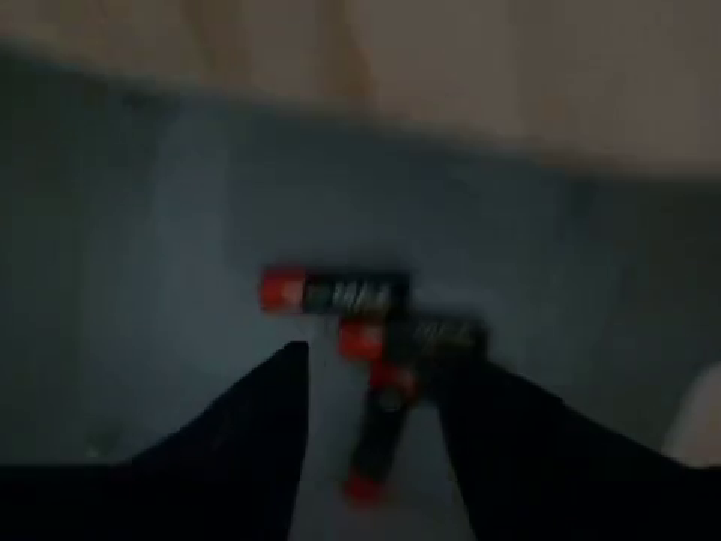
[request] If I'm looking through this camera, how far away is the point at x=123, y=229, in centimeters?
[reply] 17.0
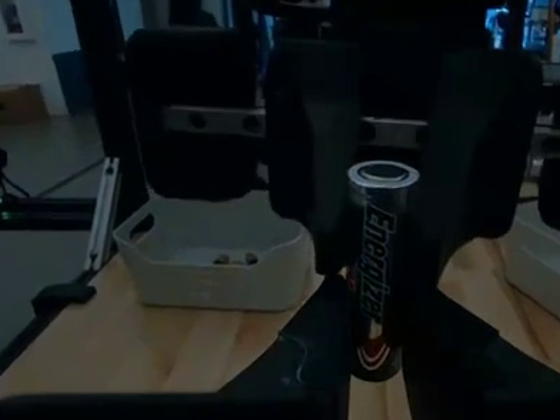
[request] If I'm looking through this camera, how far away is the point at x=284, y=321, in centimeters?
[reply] 46.5
